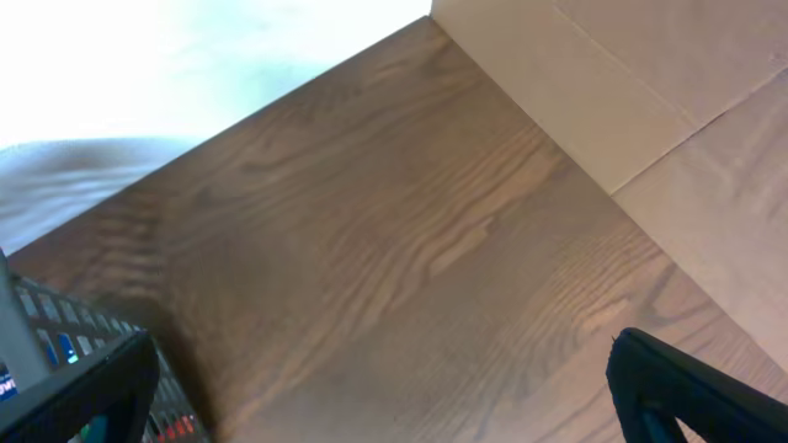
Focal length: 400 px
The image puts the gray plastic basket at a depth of 27 cm.
